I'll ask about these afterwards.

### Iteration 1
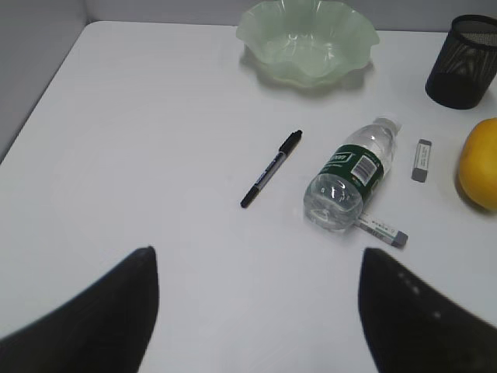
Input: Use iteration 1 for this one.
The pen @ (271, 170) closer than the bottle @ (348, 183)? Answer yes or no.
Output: no

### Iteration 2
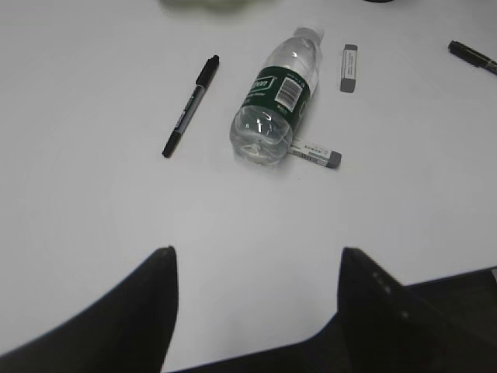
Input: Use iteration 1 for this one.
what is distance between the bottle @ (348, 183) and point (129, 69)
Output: 39 cm

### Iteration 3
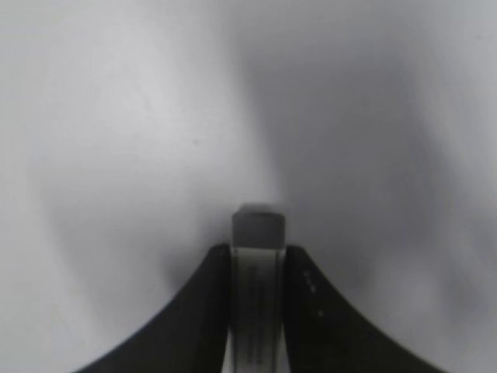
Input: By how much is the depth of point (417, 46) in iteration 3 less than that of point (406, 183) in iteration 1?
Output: 35 cm
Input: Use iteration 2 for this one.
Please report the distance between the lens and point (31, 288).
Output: 32 cm
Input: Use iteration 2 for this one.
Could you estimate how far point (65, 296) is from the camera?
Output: 32 cm
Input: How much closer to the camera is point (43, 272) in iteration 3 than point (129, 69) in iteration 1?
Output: 47 cm
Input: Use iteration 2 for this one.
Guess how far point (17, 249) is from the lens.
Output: 33 cm
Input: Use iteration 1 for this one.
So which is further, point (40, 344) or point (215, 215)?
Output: point (215, 215)
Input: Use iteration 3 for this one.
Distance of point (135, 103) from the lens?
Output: 11 cm
